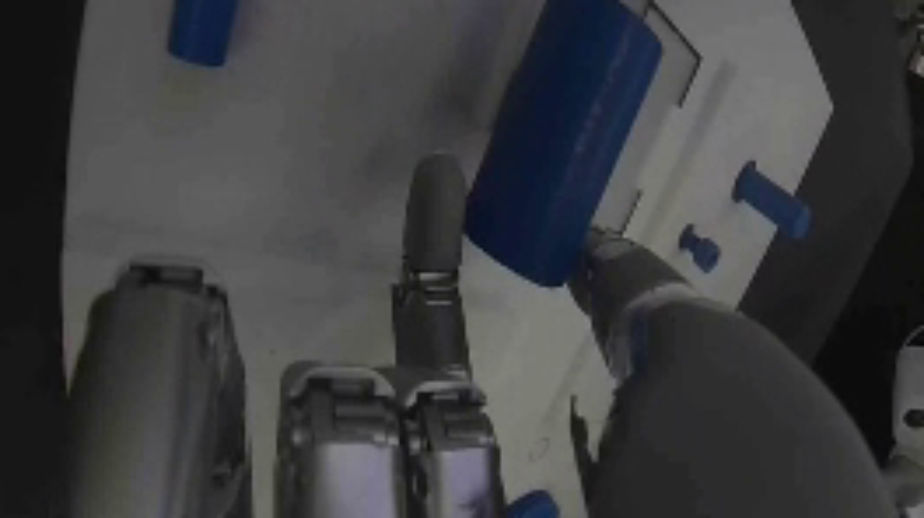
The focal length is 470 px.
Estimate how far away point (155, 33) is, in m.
0.085
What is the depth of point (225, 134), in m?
0.106
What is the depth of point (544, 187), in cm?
11.3
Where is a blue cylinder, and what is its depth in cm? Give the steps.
Location: (582, 78)
Opposite edges: (503, 109), (619, 158)
Span in the image = √((619 - 503)² + (158 - 109)²) = 126 px
True span ≈ 3.1 cm
Distance from the camera = focal length · true span / span in the image = 470 · 3.1 / 126 = 11.6 cm
